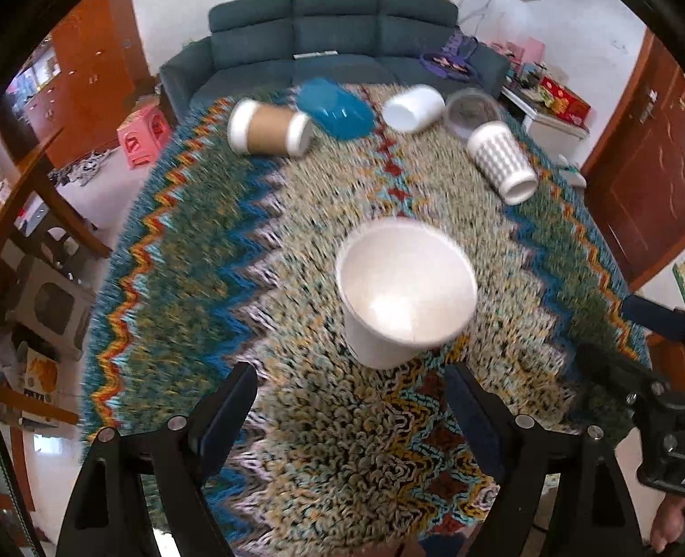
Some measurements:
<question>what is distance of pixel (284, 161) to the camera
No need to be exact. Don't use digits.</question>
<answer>Three hundred one millimetres.</answer>
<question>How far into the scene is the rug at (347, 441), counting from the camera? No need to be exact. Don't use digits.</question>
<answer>One hundred fifty-nine millimetres.</answer>
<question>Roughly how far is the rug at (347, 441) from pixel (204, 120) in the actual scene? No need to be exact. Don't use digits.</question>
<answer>Four hundred ninety-eight millimetres.</answer>
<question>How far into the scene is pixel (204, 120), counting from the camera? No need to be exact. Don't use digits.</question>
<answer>Three hundred seventy-four millimetres.</answer>
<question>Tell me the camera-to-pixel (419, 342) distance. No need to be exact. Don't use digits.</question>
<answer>One hundred twelve millimetres.</answer>
